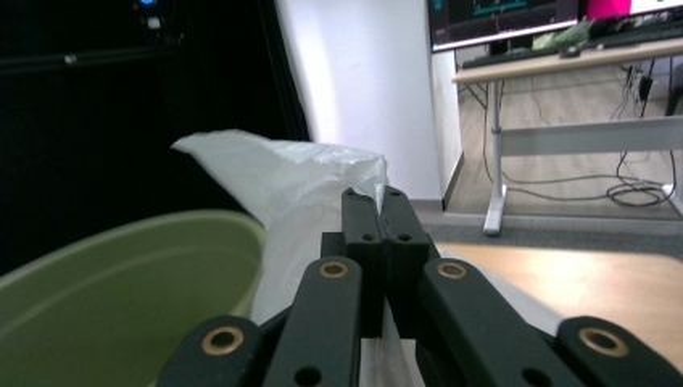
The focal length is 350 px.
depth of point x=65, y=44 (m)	1.08
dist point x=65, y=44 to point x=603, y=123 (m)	2.08
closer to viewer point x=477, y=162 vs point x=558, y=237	point x=558, y=237
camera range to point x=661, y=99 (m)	2.82
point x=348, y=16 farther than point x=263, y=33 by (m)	0.25
